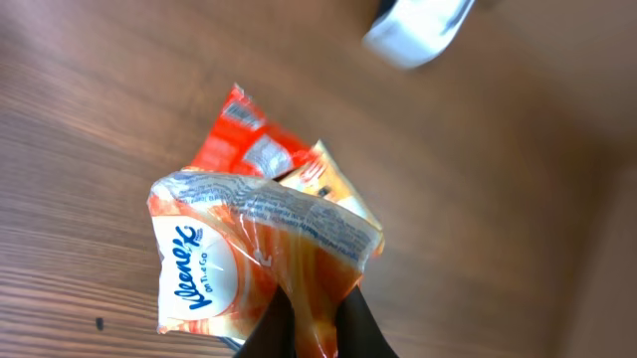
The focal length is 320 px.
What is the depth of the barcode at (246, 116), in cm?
31.2
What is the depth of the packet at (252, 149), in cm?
33.5
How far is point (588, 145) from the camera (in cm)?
67.8
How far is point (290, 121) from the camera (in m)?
0.356
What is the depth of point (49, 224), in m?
0.265
